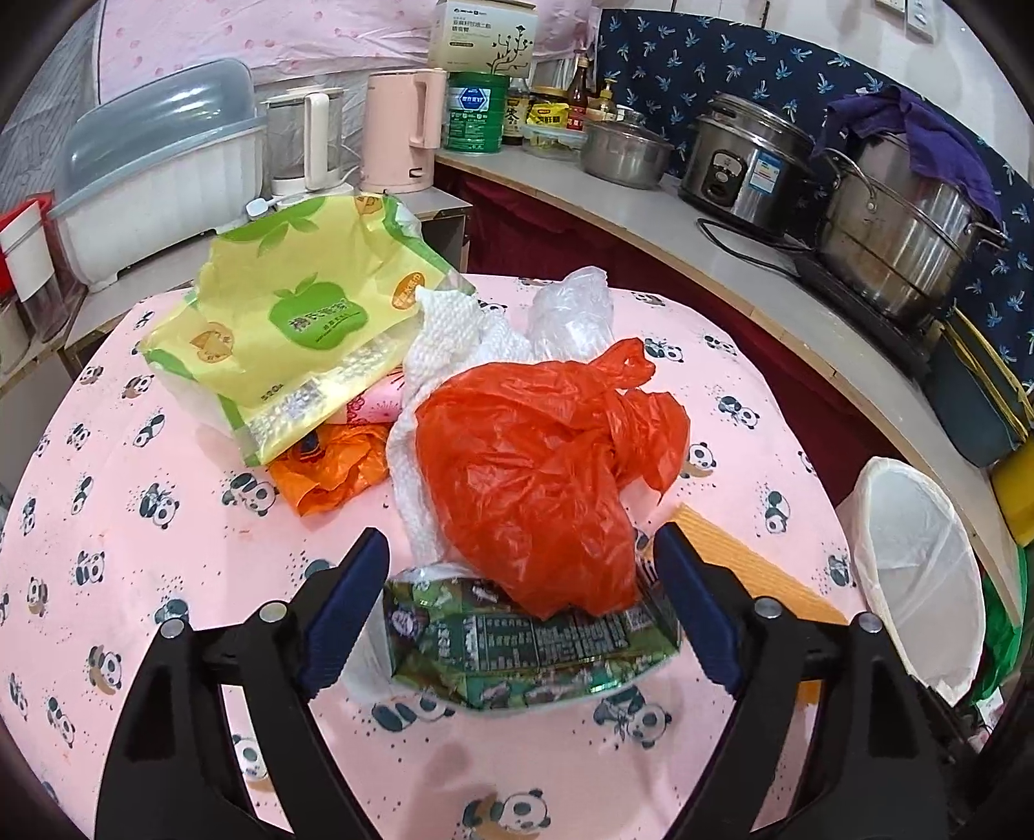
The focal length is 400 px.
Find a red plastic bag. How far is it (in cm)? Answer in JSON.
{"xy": [525, 453], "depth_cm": 13.6}
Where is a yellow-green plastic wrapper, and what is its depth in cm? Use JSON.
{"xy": [299, 310], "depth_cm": 15.1}
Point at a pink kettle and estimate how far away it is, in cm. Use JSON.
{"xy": [404, 100], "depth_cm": 49.5}
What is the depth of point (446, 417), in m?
0.144
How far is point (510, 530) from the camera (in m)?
0.128
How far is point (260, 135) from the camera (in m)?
0.401
